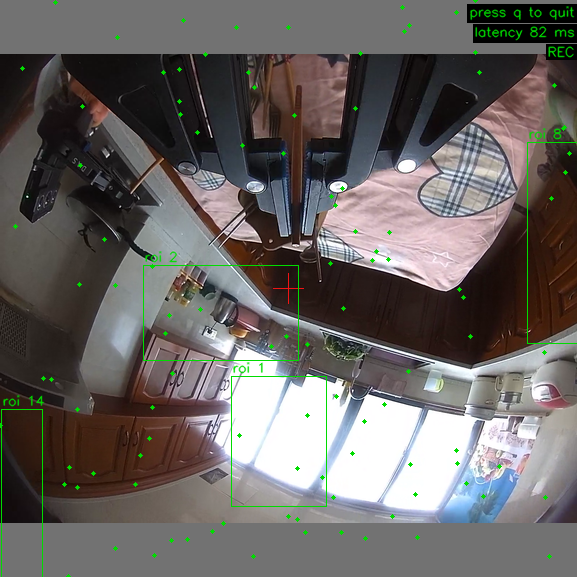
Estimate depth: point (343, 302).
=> Approximately 141.0 centimetres.
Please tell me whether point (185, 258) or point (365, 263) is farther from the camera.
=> Point (185, 258).
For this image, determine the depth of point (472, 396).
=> Approximately 103.7 centimetres.
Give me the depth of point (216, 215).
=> Approximately 69.3 centimetres.
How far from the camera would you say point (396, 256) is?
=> Approximately 53.7 centimetres.
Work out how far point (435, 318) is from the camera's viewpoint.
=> Approximately 122.2 centimetres.
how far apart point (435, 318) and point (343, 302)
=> Approximately 62.3 centimetres.
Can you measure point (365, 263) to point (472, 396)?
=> Approximately 136.0 centimetres.
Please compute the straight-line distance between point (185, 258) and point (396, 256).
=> Approximately 101.1 centimetres.
